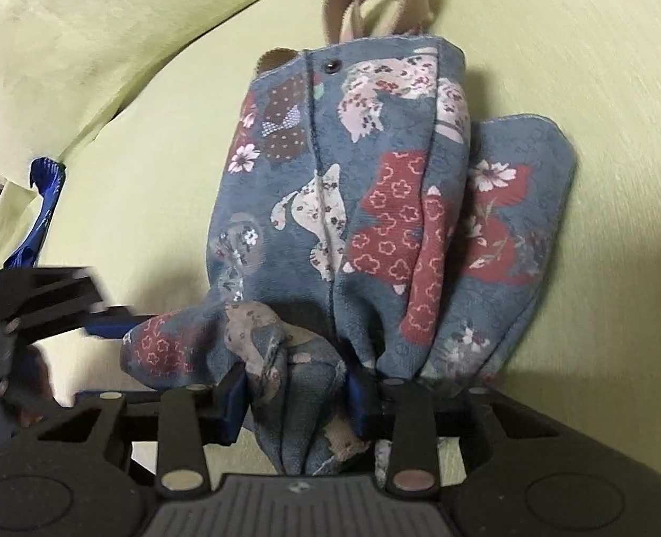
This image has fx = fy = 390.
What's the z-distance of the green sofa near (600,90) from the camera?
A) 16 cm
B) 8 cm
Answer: A
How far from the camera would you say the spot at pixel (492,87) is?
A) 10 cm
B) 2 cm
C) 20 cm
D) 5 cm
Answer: C
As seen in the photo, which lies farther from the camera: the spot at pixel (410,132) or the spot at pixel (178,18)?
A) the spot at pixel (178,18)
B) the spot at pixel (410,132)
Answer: A
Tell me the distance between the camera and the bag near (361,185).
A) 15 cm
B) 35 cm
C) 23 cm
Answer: A
